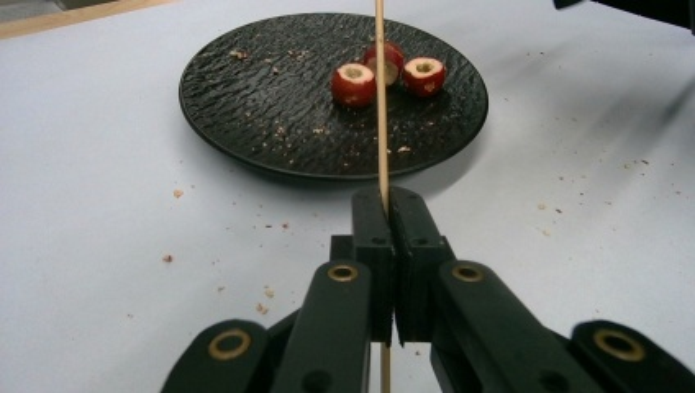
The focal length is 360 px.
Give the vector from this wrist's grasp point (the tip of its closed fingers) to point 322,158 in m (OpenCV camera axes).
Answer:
(-0.024, -0.029, 0.087)

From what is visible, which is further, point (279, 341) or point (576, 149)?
point (576, 149)

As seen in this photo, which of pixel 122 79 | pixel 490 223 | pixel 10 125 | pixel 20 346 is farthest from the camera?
pixel 122 79

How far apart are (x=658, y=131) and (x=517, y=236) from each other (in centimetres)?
16.9

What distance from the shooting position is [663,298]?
170 millimetres

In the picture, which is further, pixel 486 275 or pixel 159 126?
pixel 159 126

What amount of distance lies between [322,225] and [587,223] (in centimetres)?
14.9

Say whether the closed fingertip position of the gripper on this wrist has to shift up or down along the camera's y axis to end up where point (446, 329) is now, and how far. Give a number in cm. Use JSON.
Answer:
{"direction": "down", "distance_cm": 1.9}

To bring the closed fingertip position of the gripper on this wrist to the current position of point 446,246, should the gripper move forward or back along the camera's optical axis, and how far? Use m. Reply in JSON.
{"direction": "back", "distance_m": 0.033}

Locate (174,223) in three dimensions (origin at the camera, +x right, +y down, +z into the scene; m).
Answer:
(-0.090, 0.014, 0.185)

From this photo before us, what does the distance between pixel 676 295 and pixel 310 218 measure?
0.184 meters

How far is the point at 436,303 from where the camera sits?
2.86 inches

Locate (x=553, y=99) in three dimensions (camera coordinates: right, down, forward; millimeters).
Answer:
(166, -79, 285)

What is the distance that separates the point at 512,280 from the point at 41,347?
20.6 cm

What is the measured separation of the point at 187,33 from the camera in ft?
1.064

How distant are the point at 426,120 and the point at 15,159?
0.825 ft

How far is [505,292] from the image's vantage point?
65mm

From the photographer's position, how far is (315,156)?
0.201m

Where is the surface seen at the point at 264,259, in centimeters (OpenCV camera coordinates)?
(-4.1, 3.1, 17.4)

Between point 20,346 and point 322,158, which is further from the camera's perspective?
point 322,158

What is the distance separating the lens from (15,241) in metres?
0.172

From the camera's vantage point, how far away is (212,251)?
6.89 inches

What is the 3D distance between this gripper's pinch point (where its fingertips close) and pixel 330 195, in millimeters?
92

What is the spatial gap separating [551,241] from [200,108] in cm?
21.5

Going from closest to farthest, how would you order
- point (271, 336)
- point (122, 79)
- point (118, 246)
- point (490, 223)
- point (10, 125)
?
point (271, 336) < point (118, 246) < point (490, 223) < point (10, 125) < point (122, 79)

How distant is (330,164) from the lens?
0.631 ft

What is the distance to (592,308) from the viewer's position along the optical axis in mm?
165
